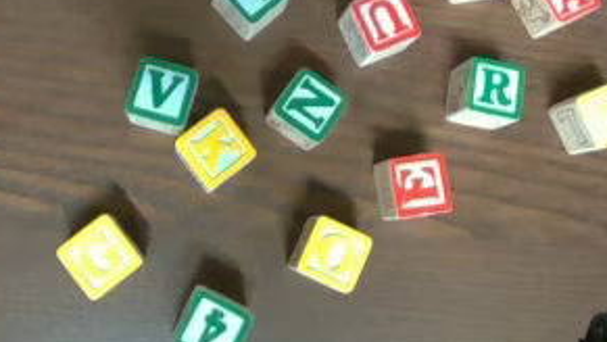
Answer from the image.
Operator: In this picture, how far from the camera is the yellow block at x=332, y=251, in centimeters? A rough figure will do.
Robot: 33cm
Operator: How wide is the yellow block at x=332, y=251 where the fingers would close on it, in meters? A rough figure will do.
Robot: 0.03m
